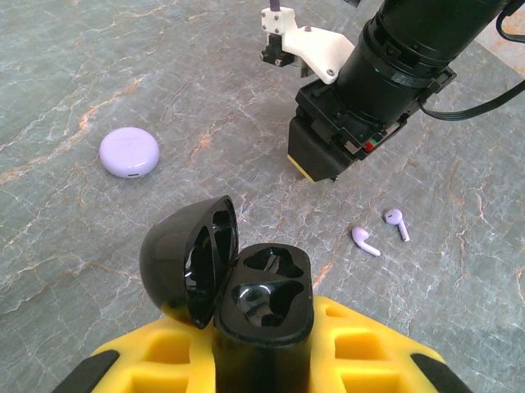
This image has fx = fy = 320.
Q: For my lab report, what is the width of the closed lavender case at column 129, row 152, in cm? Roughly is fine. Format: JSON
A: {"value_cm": 5}
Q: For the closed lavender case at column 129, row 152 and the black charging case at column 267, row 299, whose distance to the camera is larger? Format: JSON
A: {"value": "closed lavender case"}
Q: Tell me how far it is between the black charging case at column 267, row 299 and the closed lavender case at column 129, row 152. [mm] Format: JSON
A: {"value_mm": 233}
